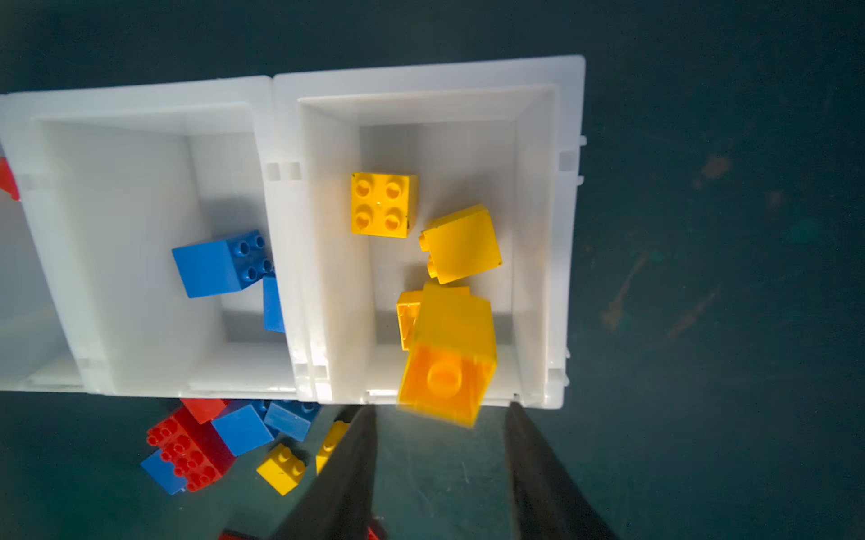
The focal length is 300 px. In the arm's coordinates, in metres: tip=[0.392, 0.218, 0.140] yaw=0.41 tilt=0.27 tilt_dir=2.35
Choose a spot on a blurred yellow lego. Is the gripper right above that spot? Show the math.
Blurred yellow lego: pixel (448, 360)
Where the gripper would land: (440, 344)
Gap right in the picture: about 0.004 m
Gap up in the picture: about -0.005 m
Picture right, in the arm's axes = (cos(yaw), sin(yaw)) = (cos(0.41), sin(0.41)) = (0.917, 0.399)
Picture up, in the arm's axes = (-sin(yaw), cos(yaw)) = (-0.399, 0.917)
Move = gap right * picture right + gap up * picture up = 0.004 * (0.917, 0.399) + (-0.005) * (-0.399, 0.917) = (0.006, -0.003) m
Target = tip + move = (0.392, 0.218) + (0.006, -0.003) = (0.398, 0.215) m
Length of the move = sqrt(0.006^2 + (-0.003)^2) = 0.007 m
Lined up (within 0.02 m)? 0.007 < 0.02, so yes
